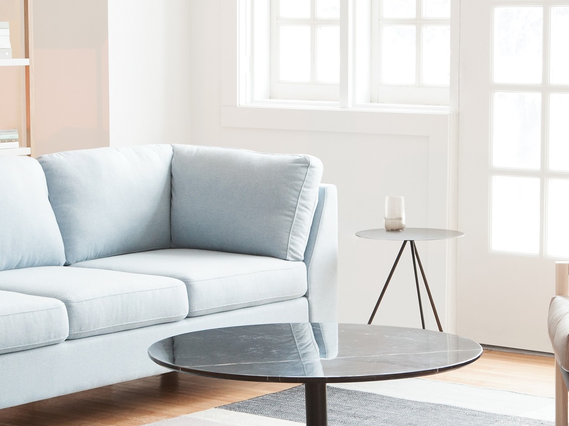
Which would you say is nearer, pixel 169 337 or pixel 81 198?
pixel 169 337

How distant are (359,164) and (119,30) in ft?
4.08

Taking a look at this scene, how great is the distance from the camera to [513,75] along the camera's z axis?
5605mm

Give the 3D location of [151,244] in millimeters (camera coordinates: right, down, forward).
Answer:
(-519, 124, 5301)

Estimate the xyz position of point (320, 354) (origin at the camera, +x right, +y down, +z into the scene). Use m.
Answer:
(0.09, 0.37, 3.58)

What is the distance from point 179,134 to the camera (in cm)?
653

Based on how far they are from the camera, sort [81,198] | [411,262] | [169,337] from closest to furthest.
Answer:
[169,337] < [81,198] < [411,262]

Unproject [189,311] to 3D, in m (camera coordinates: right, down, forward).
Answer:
(-0.33, 0.34, 4.68)

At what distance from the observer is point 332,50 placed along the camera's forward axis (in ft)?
20.5

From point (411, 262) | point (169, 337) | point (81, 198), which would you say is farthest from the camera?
point (411, 262)

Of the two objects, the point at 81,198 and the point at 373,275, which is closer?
the point at 81,198

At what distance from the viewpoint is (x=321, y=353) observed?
3.60m

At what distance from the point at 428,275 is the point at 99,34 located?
1.83m

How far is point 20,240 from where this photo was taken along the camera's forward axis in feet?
15.5

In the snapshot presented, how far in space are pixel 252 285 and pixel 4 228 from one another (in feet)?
2.96

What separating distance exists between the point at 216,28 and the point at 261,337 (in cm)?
289

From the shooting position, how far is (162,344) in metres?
3.72

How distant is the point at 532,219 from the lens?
5591mm

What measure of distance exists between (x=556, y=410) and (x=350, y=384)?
0.95 m

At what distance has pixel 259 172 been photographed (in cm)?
520

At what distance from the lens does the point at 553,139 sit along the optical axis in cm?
550

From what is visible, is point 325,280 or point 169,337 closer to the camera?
point 169,337

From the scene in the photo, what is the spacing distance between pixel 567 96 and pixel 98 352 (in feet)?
7.35
